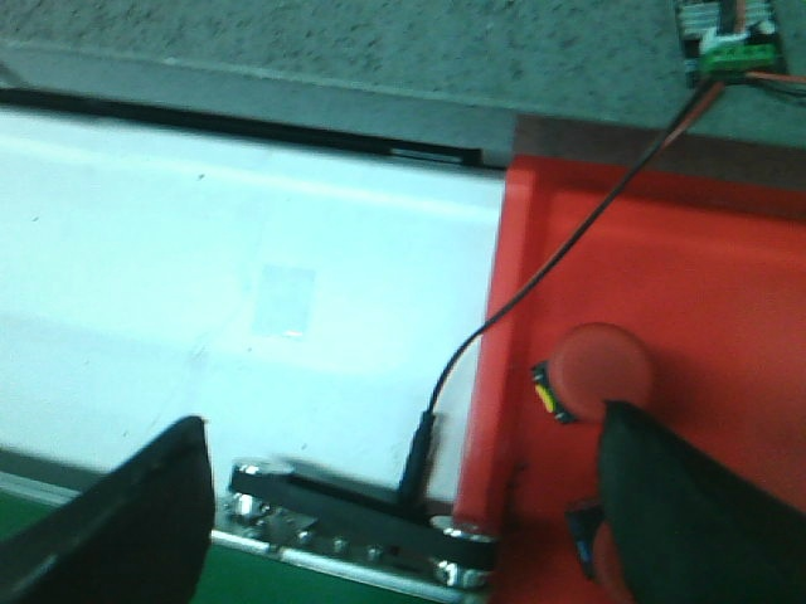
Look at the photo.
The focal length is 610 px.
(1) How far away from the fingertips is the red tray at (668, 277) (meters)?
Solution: 0.232
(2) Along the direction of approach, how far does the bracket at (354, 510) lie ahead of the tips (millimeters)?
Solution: 102
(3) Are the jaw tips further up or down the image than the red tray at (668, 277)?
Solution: down
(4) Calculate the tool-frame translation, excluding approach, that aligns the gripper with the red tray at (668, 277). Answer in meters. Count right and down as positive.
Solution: (0.131, 0.031)
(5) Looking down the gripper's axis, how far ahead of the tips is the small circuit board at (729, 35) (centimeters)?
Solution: 13.4
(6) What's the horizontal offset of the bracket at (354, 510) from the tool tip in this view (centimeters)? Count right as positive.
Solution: -2.0
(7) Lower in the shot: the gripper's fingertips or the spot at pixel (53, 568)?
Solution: the spot at pixel (53, 568)
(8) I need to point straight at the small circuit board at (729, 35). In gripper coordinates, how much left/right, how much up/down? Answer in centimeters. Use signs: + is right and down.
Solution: (11.4, -7.7)
